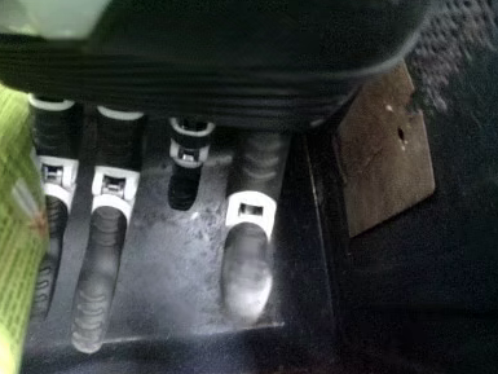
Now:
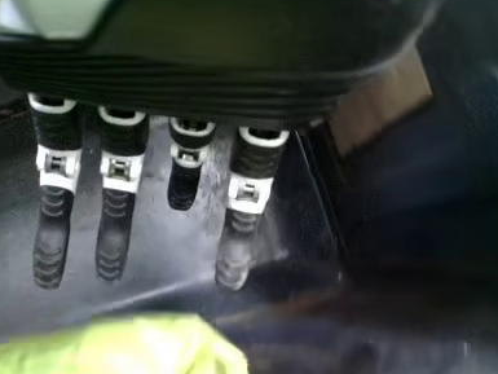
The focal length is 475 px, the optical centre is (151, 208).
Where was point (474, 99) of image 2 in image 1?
[474, 203]
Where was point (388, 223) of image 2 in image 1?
[382, 314]
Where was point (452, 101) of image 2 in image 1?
[453, 202]
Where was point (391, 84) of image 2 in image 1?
[401, 173]
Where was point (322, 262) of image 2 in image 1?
[318, 339]
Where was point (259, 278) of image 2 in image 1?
[251, 344]
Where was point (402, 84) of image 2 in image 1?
[411, 175]
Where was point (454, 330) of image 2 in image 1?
out of view
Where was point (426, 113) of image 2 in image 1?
[428, 209]
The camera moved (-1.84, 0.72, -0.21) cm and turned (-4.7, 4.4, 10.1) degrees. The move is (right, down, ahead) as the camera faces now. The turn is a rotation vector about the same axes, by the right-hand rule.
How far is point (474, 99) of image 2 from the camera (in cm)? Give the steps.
Same point in image 1: (474, 203)
Lens distortion: too large to triangulate
Estimated depth ≈ 11.6 cm
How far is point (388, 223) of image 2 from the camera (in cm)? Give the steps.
Same point in image 1: (382, 314)
Lens distortion: too large to triangulate
Estimated depth ≈ 21.1 cm
